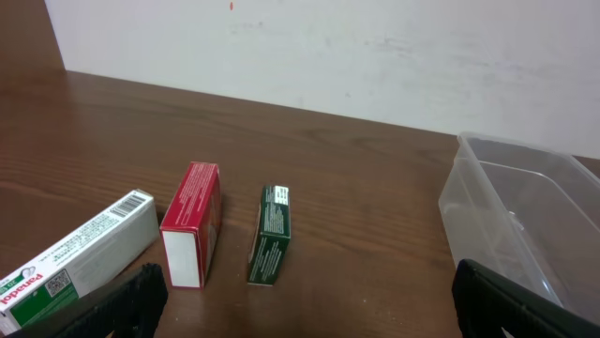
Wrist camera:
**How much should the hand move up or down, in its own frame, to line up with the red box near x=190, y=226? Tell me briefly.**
The gripper should go 63 millimetres down.

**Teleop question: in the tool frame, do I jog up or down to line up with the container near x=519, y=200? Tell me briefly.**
You'd move down.

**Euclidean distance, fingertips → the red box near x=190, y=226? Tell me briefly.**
Around 151 millimetres, I'd say.

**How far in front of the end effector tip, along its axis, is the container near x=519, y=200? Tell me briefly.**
262 millimetres forward.

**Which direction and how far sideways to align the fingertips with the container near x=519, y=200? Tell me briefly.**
Looks like 280 millimetres right.

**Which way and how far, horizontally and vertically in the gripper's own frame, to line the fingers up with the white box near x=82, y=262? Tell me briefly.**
Move 160 millimetres left and 84 millimetres down.

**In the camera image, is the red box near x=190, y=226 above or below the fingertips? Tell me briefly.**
The red box near x=190, y=226 appears above the fingertips in the camera image.

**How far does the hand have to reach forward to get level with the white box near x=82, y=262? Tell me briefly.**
That'd be 96 millimetres.

